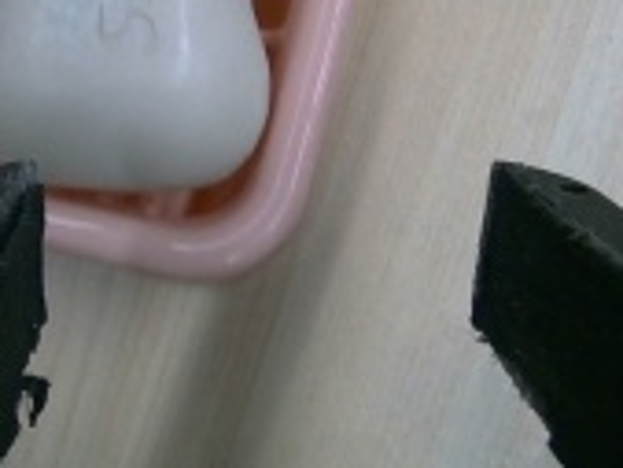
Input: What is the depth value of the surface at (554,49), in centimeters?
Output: approximately 16.8 cm
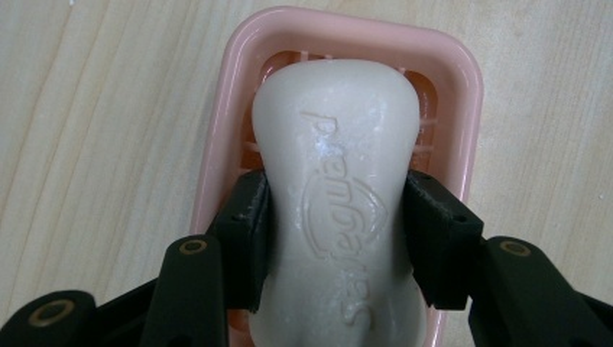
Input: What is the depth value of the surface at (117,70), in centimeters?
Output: approximately 13.5 cm
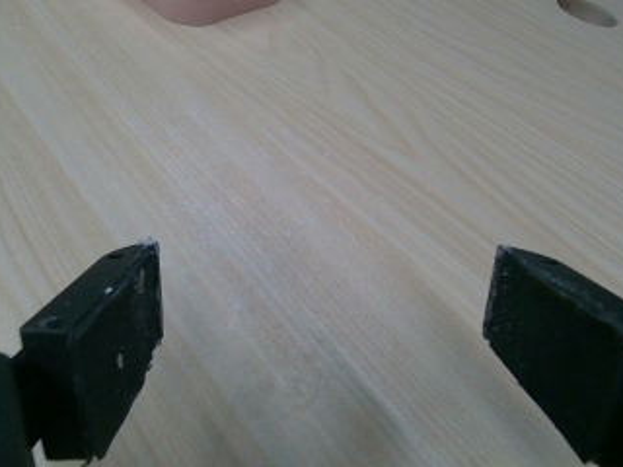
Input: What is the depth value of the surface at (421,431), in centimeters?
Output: approximately 12.4 cm
